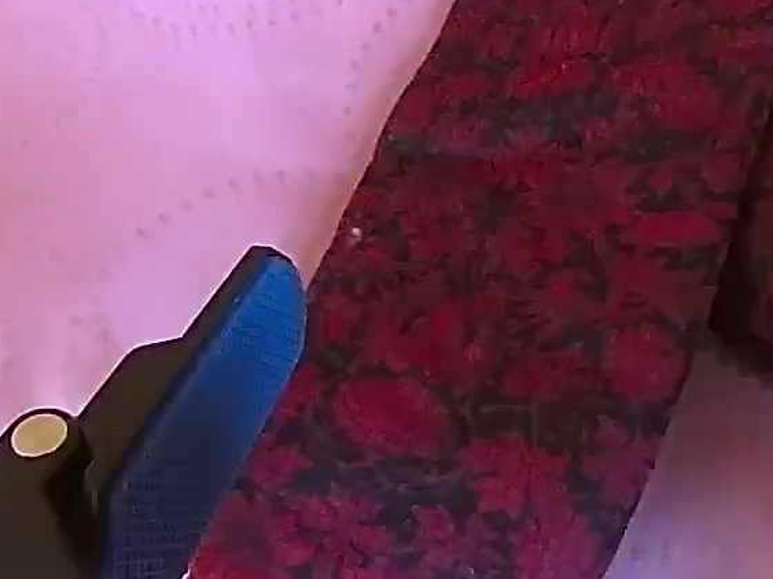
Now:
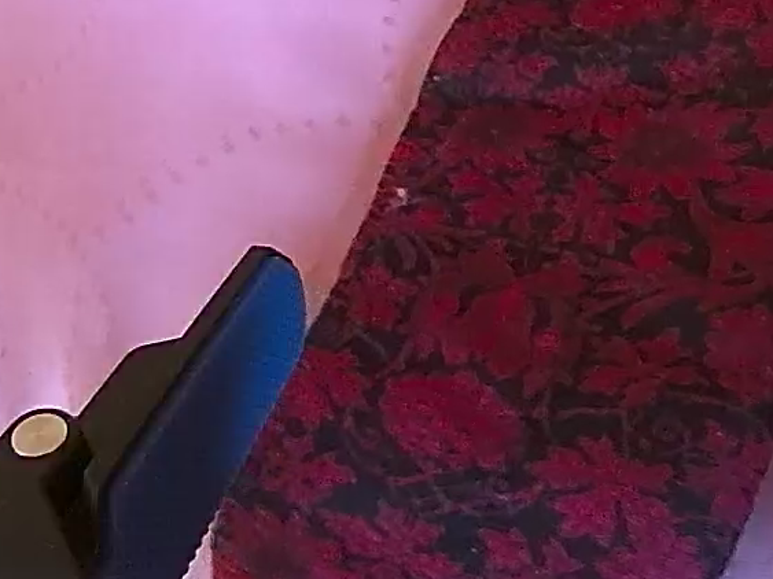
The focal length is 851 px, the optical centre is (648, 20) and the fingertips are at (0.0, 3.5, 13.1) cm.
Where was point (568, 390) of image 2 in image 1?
[489, 391]
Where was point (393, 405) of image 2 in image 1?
[345, 403]
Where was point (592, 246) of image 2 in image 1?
[513, 277]
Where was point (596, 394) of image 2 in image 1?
[512, 395]
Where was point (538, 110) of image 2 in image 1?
[475, 165]
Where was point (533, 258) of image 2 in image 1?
[465, 287]
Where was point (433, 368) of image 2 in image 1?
[379, 374]
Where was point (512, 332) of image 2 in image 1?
[446, 346]
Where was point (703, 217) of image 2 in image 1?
[605, 253]
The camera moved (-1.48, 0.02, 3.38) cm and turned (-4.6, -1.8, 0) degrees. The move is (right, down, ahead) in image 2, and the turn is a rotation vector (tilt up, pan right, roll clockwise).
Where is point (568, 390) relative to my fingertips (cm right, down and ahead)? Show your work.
In image 1: (489, 391)
Lens distortion: too large to triangulate
Estimated depth ≈ 14.6 cm
Right of the camera ≈ -1.5 cm
Down from the camera ≈ 6.8 cm
Offset = (right, down, depth) − fingertips = (-1.5, 6.8, 14.6) − (0.0, 3.5, 13.1) = (-1.5, 3.3, 1.5) cm
Between the fingers? no
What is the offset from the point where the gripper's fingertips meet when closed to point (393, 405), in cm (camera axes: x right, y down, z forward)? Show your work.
In image 1: (345, 403)
Lens distortion: too large to triangulate
Estimated depth ≈ 14.4 cm
Right of the camera ≈ -4.8 cm
Down from the camera ≈ 7.3 cm
Offset = (right, down, depth) − fingertips = (-4.8, 7.3, 14.4) − (0.0, 3.5, 13.1) = (-4.8, 3.8, 1.3) cm
Between the fingers? no
